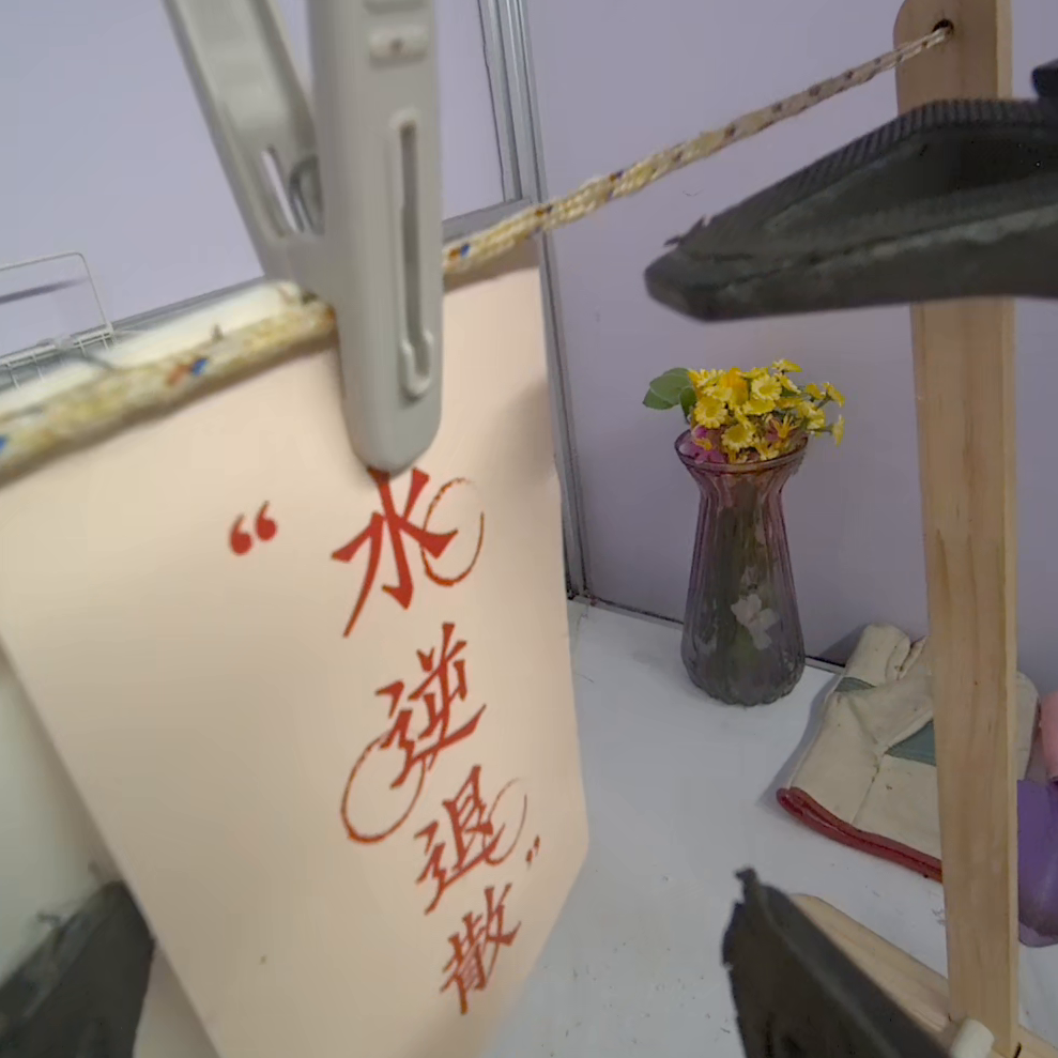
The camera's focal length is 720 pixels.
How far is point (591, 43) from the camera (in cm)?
60.6
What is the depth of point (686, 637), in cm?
64.8
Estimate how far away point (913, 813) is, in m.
0.490
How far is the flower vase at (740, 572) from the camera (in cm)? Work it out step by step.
Actual size: about 20.5 cm
Edges: (740, 462), (740, 704)
Apparent size = 704 - 462 = 242 px
Depth = focal length * actual size / apparent size = 720 * 20.5 / 242 = 61.0 cm
